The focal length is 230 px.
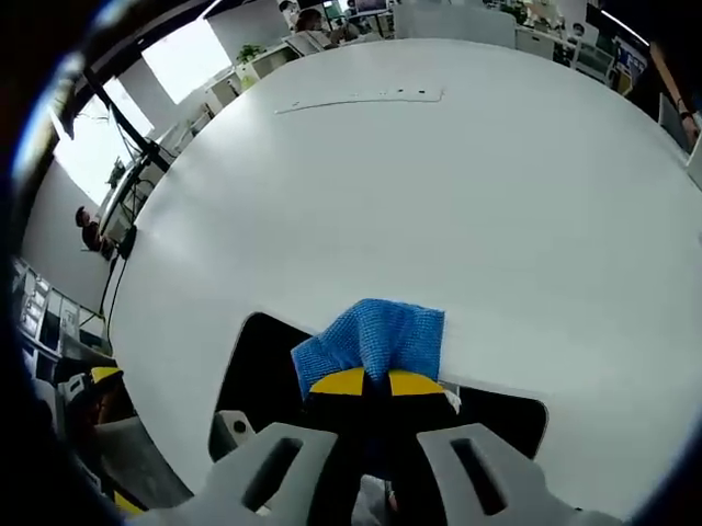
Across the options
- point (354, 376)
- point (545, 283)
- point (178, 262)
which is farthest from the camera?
point (178, 262)

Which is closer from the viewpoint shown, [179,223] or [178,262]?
[178,262]

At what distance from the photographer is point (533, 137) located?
0.189 meters

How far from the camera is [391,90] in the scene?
0.289 m

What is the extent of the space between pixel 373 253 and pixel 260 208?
0.143 meters

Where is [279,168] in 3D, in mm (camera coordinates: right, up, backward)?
(-105, 122, -253)

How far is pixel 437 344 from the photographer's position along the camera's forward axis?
11.5cm

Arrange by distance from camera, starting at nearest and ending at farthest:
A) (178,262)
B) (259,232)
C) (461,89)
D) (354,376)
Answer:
(354,376), (259,232), (178,262), (461,89)

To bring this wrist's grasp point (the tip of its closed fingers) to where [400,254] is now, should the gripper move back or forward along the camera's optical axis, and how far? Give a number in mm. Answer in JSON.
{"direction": "forward", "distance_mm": 38}

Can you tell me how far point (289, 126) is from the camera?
30.5cm

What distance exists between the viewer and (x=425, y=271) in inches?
6.13

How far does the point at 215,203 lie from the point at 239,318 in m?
0.188

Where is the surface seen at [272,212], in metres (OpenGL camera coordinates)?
(-0.094, 0.056, -0.219)

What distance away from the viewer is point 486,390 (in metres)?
0.112

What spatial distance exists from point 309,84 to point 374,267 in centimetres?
49.5

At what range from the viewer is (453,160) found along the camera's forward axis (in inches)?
7.64

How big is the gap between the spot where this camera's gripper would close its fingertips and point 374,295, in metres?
0.046

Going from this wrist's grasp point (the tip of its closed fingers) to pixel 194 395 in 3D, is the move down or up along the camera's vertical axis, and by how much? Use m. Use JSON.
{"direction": "down", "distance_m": 0.071}

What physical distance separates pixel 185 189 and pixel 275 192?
0.277 metres

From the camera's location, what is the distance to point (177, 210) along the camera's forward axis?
30.3 cm

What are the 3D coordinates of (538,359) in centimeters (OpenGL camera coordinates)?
(11.4, -6.2, -11.0)

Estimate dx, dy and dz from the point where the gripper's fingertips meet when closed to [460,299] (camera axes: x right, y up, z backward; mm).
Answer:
(52, 33, -14)

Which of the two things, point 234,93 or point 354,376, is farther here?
point 234,93

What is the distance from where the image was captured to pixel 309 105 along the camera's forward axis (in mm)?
326

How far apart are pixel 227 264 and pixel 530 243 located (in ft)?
0.902

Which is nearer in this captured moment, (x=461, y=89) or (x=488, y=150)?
(x=488, y=150)

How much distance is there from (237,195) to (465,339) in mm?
292
